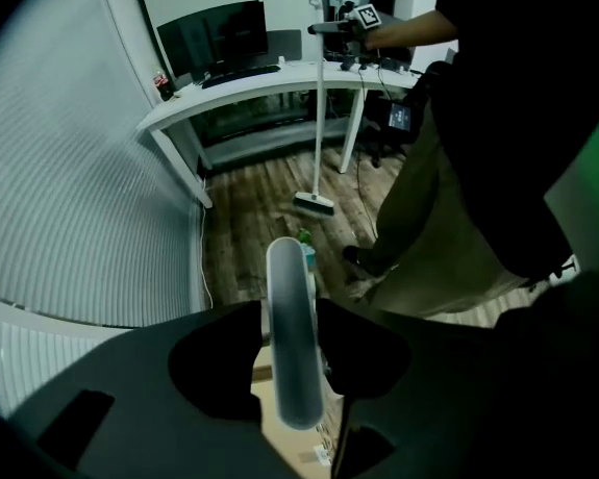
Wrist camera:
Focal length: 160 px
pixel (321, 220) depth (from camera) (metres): 1.071
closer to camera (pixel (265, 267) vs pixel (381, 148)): pixel (265, 267)
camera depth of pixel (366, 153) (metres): 1.379
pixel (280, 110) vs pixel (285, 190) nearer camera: pixel (285, 190)
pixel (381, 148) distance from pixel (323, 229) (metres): 1.029
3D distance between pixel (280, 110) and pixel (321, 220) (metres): 1.622
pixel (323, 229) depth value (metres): 1.044
